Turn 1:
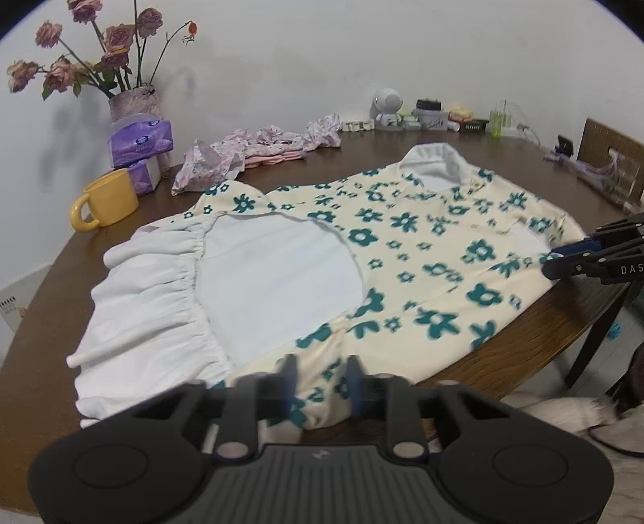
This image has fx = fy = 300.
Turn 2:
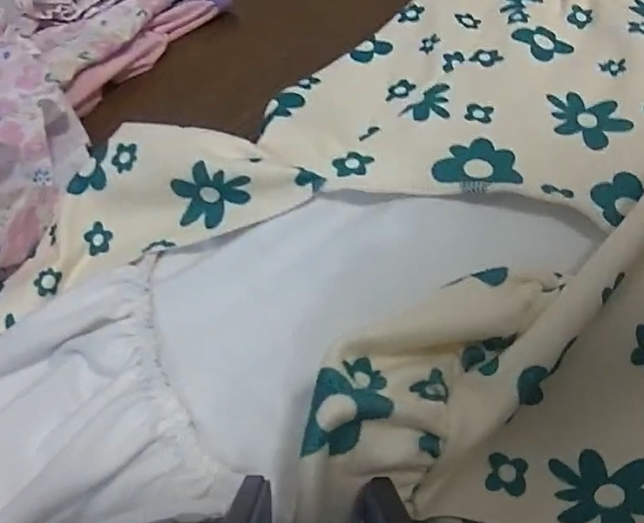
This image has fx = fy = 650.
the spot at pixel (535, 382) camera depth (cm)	16
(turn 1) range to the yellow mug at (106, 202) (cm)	40
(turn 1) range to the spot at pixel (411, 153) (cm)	46
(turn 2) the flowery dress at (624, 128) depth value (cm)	23
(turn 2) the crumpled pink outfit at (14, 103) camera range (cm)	30
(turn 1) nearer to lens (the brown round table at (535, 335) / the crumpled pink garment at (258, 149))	brown round table
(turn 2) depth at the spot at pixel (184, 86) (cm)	34
